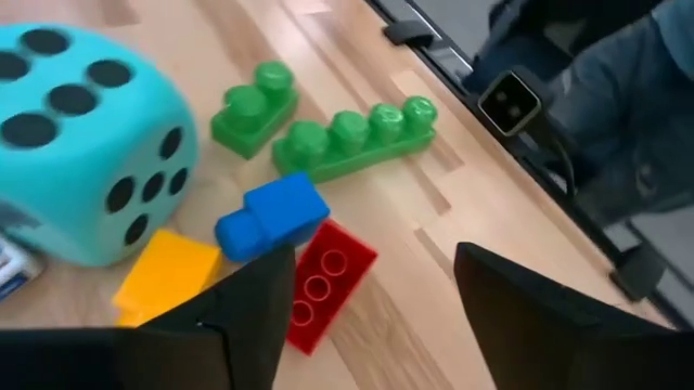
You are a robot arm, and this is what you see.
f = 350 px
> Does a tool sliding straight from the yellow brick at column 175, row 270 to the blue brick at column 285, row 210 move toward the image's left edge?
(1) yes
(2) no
2
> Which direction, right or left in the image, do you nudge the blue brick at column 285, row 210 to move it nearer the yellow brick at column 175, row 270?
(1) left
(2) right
1
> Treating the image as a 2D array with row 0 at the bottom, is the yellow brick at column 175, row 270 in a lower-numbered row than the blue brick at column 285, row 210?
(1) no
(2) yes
2
